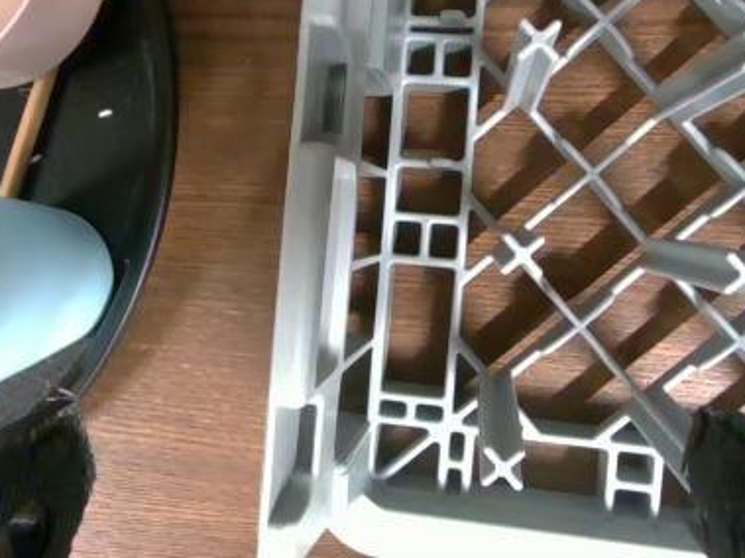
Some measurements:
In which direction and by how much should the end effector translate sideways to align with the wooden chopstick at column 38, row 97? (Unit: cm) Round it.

left: 15 cm

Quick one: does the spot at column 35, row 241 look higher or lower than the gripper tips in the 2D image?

higher

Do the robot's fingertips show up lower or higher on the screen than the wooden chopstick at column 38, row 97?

lower

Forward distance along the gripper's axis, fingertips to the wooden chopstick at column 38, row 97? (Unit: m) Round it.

approximately 0.19 m

